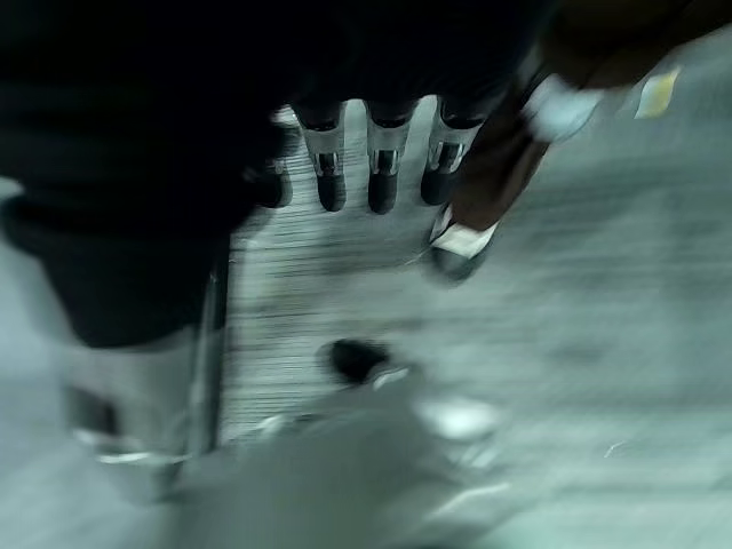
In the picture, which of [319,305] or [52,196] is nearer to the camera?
[52,196]

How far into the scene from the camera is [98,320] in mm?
95

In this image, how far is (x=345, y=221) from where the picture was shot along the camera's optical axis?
63.2 cm

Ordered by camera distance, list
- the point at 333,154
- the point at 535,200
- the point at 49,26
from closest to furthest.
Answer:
the point at 49,26, the point at 333,154, the point at 535,200

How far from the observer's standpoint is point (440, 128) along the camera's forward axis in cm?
13.3

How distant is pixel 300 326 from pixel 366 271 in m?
0.15

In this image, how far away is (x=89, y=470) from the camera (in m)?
0.32

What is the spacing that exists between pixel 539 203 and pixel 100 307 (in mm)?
638

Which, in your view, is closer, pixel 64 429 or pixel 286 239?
pixel 64 429

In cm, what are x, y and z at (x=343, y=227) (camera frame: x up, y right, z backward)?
(11.3, -0.6, -63.3)

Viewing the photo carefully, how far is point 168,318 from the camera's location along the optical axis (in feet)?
0.35

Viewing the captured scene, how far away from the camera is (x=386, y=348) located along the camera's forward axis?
61.4 cm

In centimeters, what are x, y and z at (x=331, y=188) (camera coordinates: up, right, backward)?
(5.5, -0.8, -19.1)

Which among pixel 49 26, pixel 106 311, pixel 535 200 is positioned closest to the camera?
pixel 49 26

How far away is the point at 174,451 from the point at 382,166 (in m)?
0.23

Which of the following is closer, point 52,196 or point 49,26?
point 49,26

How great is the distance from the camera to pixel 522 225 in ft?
1.94

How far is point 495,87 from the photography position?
8.3cm

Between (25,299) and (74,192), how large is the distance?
0.32 m

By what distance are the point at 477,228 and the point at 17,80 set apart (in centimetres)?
54.1

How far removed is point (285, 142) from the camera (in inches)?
2.77

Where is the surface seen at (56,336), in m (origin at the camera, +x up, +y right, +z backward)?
(-0.040, -0.256, -0.320)

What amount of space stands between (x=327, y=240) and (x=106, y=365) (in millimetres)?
533
